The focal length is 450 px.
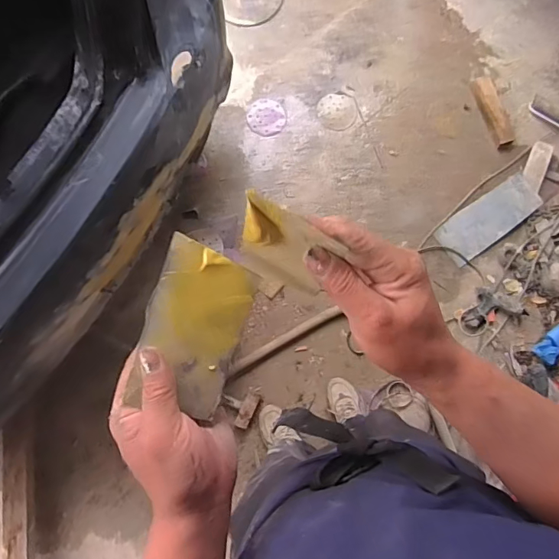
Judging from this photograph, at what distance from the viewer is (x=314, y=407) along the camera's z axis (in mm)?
1454

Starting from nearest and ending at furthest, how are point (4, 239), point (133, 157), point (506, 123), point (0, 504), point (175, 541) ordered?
point (175, 541), point (4, 239), point (133, 157), point (0, 504), point (506, 123)

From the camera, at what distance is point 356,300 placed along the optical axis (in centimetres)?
30.9

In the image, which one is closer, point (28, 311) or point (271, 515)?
point (271, 515)

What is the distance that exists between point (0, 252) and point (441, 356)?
0.850 m

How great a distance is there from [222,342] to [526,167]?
161.2 centimetres

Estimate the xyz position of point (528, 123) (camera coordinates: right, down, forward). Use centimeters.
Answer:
(92.6, -57.8, 162.7)

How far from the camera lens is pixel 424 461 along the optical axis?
0.390 m

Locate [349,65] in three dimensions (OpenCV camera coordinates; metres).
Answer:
(0.266, -0.800, 1.686)

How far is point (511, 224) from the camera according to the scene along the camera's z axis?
1.540m

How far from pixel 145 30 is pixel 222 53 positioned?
280 mm

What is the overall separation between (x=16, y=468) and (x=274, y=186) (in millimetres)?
1201

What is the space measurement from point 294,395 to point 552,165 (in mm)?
1254

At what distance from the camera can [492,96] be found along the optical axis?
162.2cm

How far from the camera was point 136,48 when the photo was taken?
3.055 feet

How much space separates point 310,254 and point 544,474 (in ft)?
0.853

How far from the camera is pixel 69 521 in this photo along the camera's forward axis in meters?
1.420

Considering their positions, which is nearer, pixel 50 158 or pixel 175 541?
pixel 175 541

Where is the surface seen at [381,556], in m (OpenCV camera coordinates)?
(0.068, 0.184, 0.290)

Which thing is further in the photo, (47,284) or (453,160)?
(453,160)

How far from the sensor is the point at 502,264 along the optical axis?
5.049 feet

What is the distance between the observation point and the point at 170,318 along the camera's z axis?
35.4 centimetres

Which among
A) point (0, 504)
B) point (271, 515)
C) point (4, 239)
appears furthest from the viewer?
point (0, 504)
